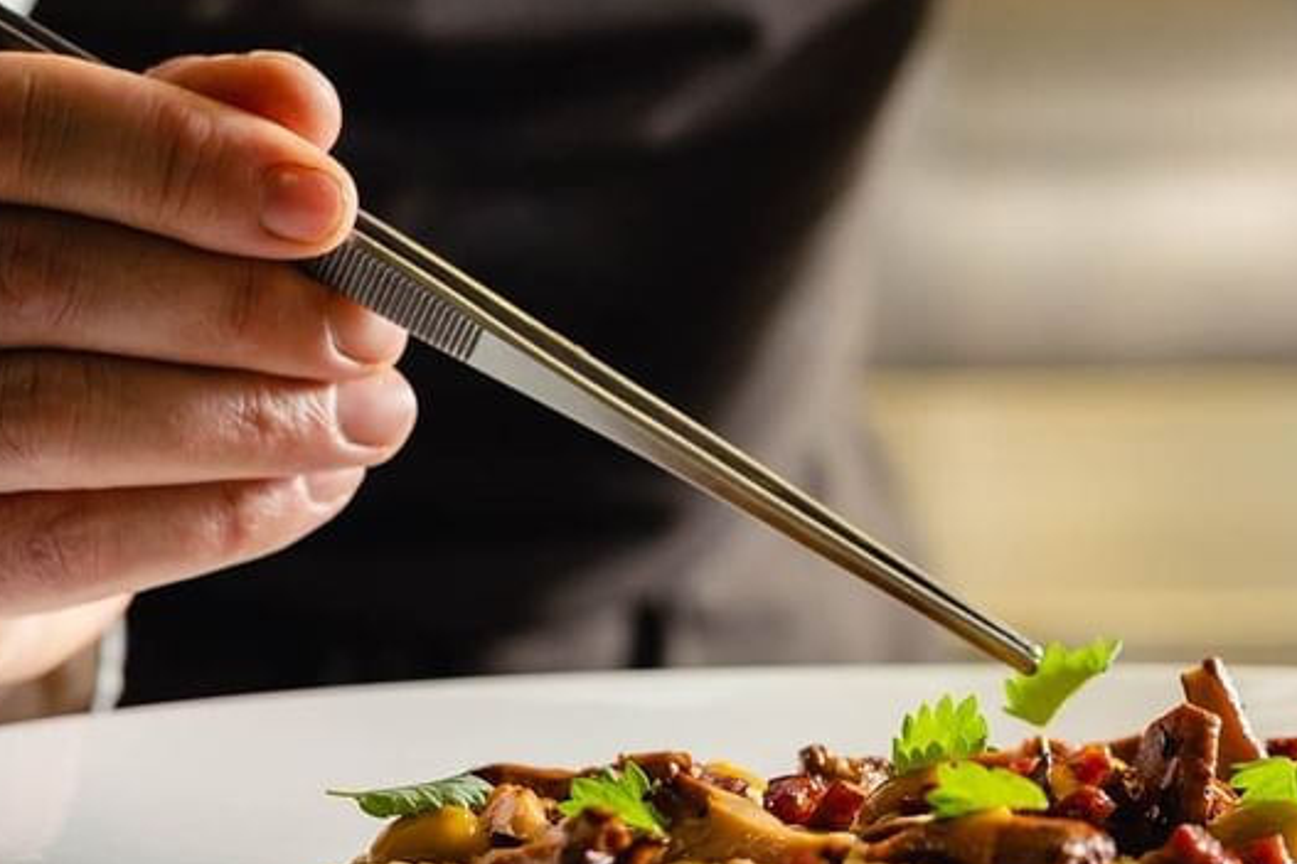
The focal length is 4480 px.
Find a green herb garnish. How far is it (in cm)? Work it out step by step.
Pixel: (419, 796)
Edges: (331, 793), (488, 791)
Size in pixels = sqrt((488 - 331)^2 + (793 - 791)^2) = 157 px
Physical size ≈ 2.4 cm
Depth = focal length * physical size / size in pixels = 4480 * 2.4 / 157 = 68.5 cm
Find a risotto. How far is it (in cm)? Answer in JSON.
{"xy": [980, 838], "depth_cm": 61.7}
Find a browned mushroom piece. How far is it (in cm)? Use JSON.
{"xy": [1010, 852], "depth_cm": 61.4}
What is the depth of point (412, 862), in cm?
66.6
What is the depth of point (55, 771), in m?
0.73
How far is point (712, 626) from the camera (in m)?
1.19
